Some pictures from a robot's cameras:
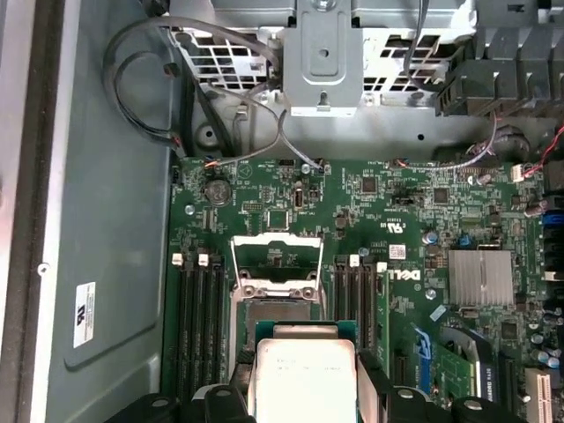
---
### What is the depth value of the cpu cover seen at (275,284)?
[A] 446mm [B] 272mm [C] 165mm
[B] 272mm

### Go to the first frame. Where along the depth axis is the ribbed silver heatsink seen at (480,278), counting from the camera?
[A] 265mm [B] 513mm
[A] 265mm

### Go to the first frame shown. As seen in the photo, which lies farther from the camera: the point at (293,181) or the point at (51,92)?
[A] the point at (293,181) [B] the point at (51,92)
[A] the point at (293,181)

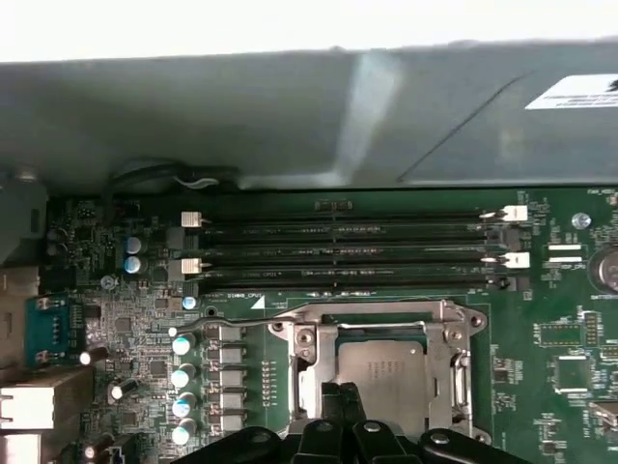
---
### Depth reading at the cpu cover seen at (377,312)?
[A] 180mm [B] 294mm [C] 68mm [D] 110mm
[A] 180mm

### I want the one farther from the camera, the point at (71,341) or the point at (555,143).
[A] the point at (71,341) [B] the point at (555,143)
[A] the point at (71,341)

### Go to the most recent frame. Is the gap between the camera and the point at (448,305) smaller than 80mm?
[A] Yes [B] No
[B] No

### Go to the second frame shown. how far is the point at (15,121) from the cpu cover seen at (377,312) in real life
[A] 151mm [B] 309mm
[A] 151mm

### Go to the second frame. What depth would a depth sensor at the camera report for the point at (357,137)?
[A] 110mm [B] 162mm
[A] 110mm

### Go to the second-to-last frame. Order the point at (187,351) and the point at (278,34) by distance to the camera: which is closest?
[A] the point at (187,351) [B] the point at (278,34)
[B] the point at (278,34)

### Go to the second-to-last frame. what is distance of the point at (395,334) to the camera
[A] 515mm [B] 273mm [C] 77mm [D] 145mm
[B] 273mm

